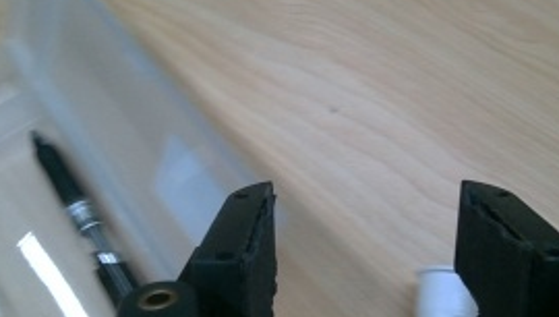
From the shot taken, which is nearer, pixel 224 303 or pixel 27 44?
pixel 224 303

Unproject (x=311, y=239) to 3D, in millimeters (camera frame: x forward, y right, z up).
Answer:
(210, 15, -38)

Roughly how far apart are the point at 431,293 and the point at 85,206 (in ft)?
0.531

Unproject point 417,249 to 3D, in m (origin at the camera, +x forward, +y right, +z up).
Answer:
(0.201, 0.064, -0.042)

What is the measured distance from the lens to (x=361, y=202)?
217 millimetres

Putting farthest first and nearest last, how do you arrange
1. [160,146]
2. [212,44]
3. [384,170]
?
1. [212,44]
2. [160,146]
3. [384,170]

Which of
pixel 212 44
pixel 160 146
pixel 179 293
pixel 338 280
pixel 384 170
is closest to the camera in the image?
pixel 179 293

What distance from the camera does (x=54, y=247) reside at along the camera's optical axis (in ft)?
0.733

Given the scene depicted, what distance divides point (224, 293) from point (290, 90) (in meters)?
0.195

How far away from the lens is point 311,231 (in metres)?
0.212

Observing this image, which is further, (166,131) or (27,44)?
(27,44)

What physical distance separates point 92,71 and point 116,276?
132 mm

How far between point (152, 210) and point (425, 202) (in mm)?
134

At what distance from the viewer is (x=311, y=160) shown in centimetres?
23.2

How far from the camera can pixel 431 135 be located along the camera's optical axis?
23.1cm

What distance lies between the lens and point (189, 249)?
21.4cm

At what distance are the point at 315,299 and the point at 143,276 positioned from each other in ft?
0.261

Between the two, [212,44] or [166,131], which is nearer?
[166,131]

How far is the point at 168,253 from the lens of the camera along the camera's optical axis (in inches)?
8.46

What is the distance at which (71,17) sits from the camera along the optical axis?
1.005 feet

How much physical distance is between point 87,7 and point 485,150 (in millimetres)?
261

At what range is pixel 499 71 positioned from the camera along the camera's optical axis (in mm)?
248

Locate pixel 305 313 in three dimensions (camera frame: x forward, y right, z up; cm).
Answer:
(19.3, 1.2, -6.8)
